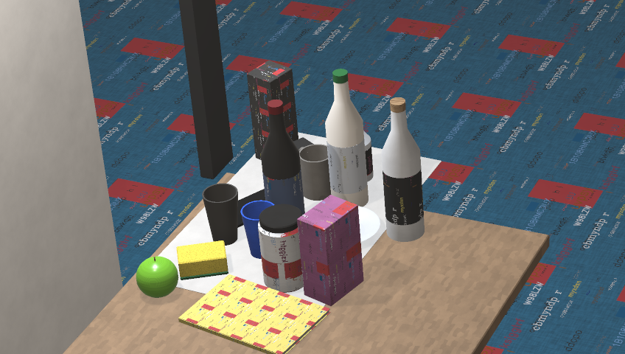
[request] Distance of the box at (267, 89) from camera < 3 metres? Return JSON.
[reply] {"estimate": false}
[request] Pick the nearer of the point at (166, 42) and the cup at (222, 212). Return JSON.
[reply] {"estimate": "cup at (222, 212)"}
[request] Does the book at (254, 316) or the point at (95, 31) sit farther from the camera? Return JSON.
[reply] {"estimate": "point at (95, 31)"}
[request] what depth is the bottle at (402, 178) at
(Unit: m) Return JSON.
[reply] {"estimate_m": 3.94}
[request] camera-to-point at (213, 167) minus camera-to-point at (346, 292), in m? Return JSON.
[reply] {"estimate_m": 1.83}
